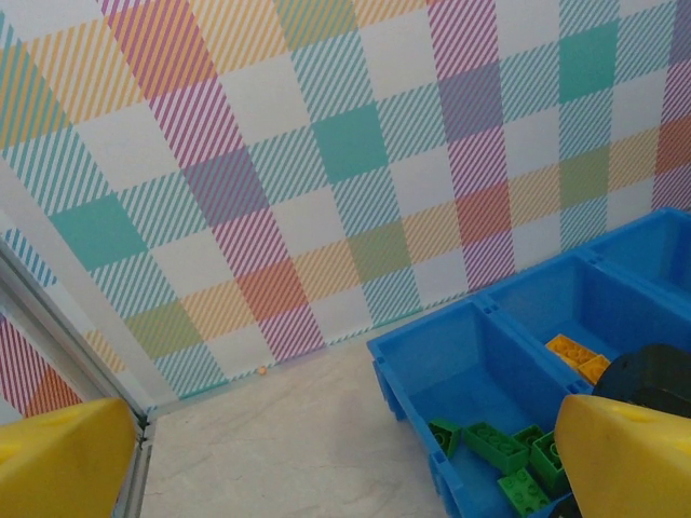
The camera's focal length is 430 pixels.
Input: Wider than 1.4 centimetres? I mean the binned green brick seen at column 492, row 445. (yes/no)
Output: yes
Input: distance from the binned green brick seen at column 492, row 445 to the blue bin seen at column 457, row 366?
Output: The blue bin seen at column 457, row 366 lies at a distance from the binned green brick seen at column 492, row 445 of about 13.2 centimetres.
